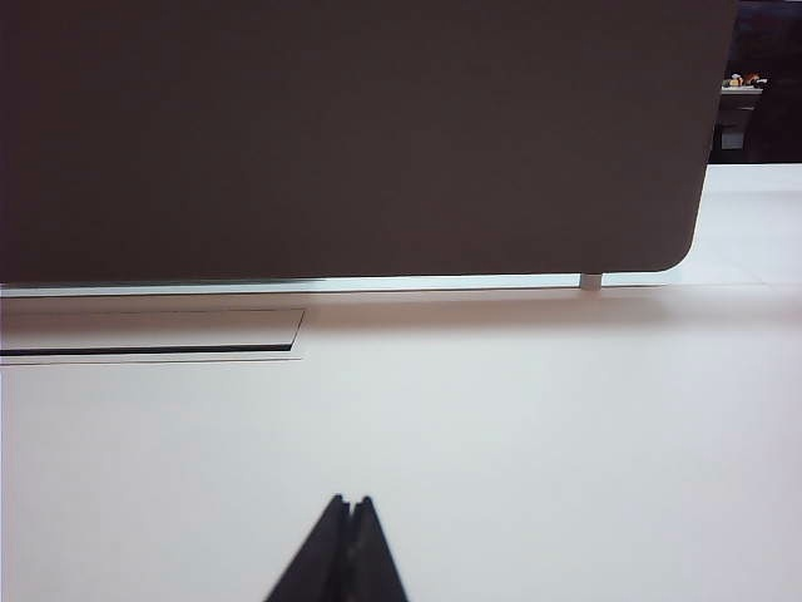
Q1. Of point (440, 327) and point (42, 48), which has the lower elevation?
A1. Point (440, 327).

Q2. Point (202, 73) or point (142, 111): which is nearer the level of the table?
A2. Point (142, 111).

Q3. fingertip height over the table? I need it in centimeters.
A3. 17.3cm.

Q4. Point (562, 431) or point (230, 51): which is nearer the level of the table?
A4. Point (562, 431).

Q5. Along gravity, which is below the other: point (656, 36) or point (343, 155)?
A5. Point (343, 155).

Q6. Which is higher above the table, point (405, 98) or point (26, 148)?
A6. Point (405, 98).

